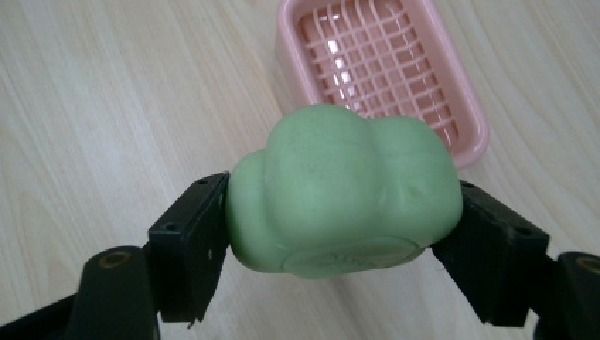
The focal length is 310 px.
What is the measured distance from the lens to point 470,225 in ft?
0.258

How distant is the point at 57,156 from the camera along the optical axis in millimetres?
178

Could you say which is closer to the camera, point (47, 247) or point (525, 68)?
point (47, 247)

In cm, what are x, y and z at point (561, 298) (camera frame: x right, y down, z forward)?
(5.1, 2.5, 6.0)

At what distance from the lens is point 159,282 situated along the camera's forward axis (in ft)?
0.222

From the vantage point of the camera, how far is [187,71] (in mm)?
188

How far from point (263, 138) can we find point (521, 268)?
14.4 centimetres

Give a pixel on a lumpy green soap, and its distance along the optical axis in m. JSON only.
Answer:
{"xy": [344, 190], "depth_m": 0.066}

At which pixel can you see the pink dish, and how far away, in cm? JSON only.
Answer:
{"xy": [385, 64], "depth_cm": 18.7}

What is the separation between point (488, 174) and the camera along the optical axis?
19.1 cm

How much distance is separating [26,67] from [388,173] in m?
0.225

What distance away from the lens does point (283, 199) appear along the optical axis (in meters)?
0.068

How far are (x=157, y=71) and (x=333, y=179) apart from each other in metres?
0.166

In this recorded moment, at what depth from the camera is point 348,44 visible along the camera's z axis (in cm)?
18.6

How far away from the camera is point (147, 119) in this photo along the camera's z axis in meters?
0.184

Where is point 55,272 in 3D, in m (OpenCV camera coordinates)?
(-0.137, 0.058, 0.171)

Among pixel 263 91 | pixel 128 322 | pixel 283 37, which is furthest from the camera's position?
pixel 263 91

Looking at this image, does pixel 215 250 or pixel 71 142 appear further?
pixel 71 142

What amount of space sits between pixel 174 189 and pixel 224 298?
6.9 cm
